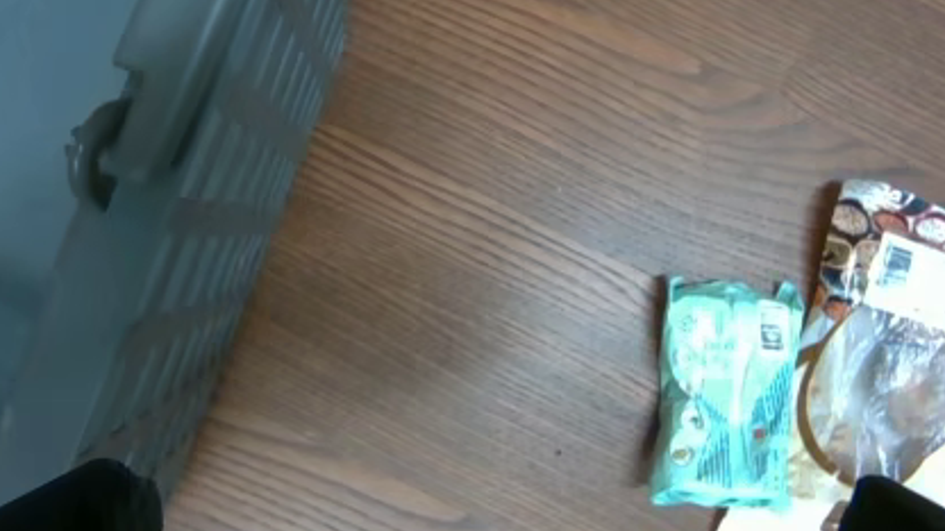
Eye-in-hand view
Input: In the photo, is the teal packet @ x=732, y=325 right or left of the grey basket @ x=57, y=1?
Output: right
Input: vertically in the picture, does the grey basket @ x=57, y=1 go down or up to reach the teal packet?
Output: down
